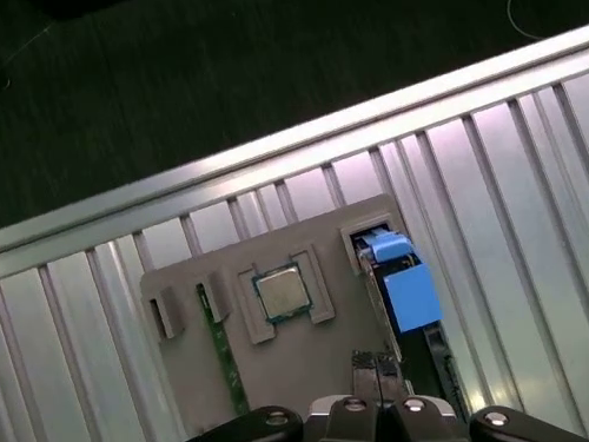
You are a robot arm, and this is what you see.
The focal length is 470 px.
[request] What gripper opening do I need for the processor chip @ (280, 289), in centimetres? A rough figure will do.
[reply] 3
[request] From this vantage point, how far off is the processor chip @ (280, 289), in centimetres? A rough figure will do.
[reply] 34
